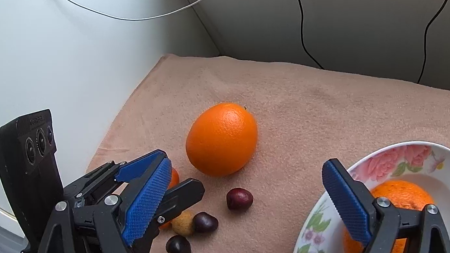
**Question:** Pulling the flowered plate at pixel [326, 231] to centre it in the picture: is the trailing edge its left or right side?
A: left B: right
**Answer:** B

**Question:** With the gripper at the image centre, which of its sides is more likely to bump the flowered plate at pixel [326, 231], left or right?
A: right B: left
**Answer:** A

